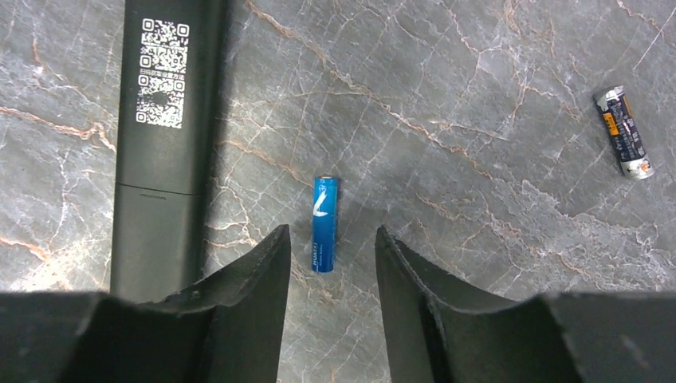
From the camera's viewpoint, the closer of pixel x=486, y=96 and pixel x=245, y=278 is pixel x=245, y=278.
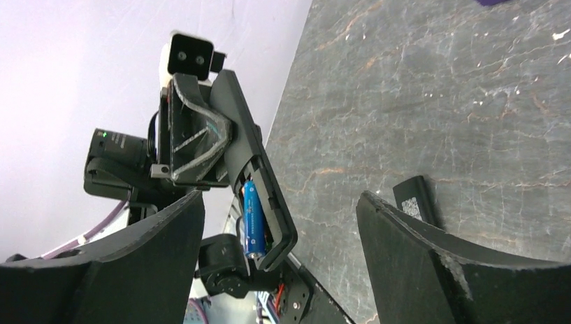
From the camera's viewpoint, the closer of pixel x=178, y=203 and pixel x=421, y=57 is pixel x=178, y=203.
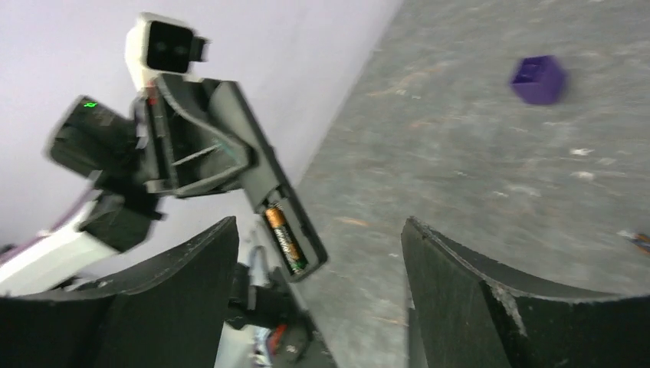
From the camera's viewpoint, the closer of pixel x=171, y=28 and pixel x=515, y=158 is pixel x=171, y=28.
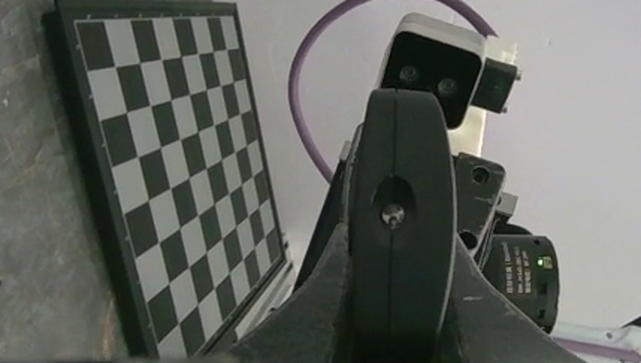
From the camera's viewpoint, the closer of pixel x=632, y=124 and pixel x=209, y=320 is pixel x=209, y=320.
